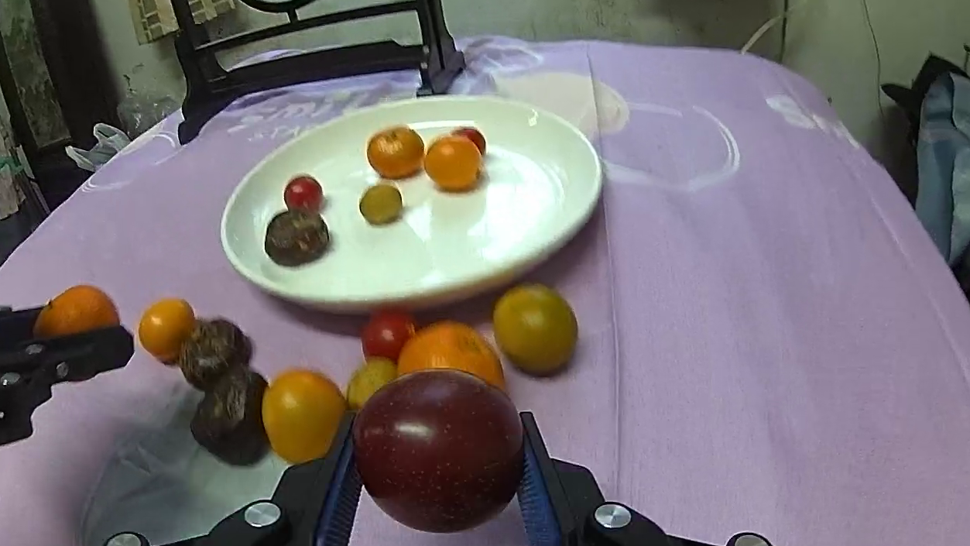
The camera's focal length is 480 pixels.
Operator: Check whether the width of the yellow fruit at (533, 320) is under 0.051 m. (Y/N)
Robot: Y.
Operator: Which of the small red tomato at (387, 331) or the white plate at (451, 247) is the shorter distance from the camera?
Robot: The small red tomato.
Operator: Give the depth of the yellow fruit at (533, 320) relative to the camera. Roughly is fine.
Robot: Approximately 0.20 m.
